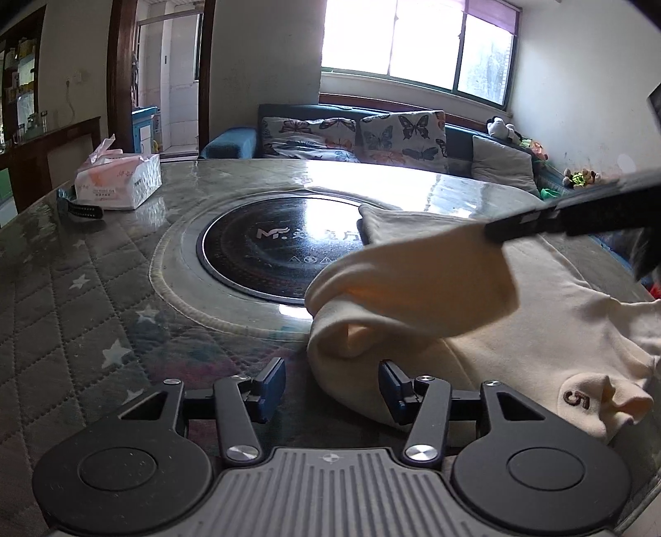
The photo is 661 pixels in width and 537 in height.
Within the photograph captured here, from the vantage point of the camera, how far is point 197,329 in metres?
0.197

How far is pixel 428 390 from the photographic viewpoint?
0.322 feet

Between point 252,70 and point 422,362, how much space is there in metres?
2.194

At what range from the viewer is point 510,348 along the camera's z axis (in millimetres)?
201

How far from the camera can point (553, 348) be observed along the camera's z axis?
203 mm

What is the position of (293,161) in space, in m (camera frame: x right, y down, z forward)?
(-0.079, -0.261, 0.583)

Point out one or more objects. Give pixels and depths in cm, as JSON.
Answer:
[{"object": "counter", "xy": [83, 289], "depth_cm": 21.2}]

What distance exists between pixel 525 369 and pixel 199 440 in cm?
21.4

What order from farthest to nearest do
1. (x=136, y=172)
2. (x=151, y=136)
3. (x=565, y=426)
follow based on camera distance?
1. (x=151, y=136)
2. (x=136, y=172)
3. (x=565, y=426)

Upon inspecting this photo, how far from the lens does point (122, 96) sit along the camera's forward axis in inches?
61.80

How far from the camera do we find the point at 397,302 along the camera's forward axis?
0.178 m

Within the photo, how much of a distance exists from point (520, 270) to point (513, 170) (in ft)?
7.282

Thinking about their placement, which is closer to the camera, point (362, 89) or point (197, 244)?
point (197, 244)

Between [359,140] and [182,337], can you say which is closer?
[182,337]

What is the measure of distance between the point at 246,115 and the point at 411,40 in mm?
1784

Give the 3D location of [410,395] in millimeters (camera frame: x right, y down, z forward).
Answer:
(28, 38, 104)

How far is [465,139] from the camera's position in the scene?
1.948m

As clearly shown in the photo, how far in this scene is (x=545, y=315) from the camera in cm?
23.9
